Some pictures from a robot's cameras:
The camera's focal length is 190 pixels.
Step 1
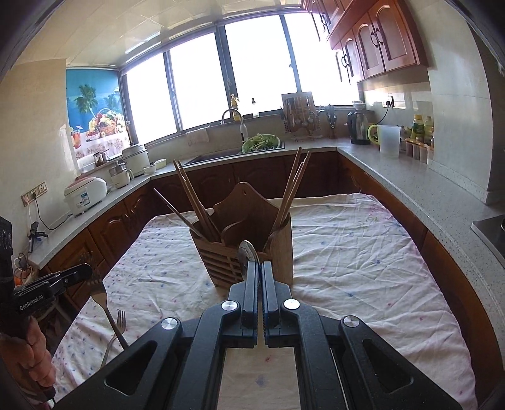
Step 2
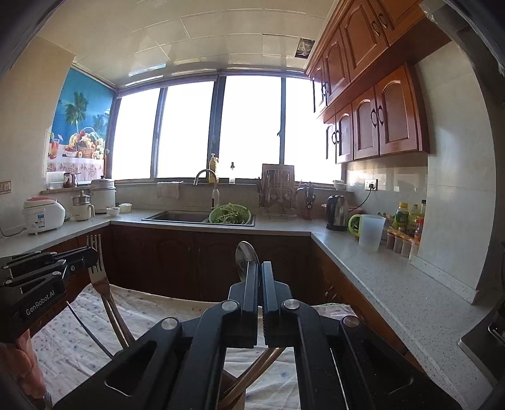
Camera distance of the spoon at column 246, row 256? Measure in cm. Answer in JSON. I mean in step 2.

{"estimate_cm": 13.2}

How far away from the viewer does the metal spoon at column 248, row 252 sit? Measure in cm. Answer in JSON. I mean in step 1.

{"estimate_cm": 13.5}

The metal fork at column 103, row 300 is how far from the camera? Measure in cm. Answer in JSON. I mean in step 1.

{"estimate_cm": 16.1}

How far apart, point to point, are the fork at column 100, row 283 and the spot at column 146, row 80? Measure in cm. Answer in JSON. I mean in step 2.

{"estimate_cm": 248.1}

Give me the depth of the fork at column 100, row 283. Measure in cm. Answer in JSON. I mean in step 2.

{"estimate_cm": 14.9}

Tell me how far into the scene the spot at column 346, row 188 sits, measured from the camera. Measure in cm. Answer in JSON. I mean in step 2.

{"estimate_cm": 180.7}

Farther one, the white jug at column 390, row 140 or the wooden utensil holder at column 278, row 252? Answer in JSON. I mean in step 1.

{"estimate": "white jug"}

